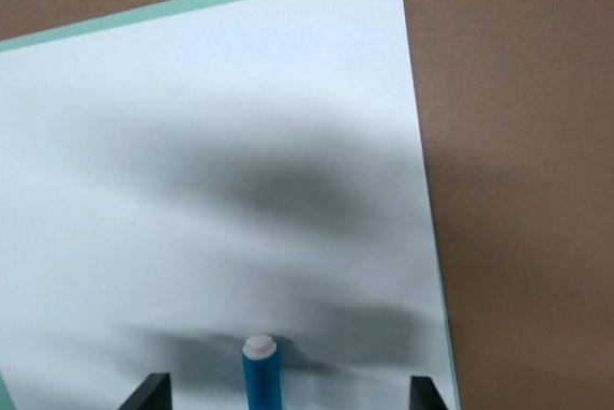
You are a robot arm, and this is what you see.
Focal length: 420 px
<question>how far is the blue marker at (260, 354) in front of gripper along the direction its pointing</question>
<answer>18 millimeters</answer>
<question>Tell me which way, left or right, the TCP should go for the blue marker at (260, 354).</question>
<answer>Left</answer>
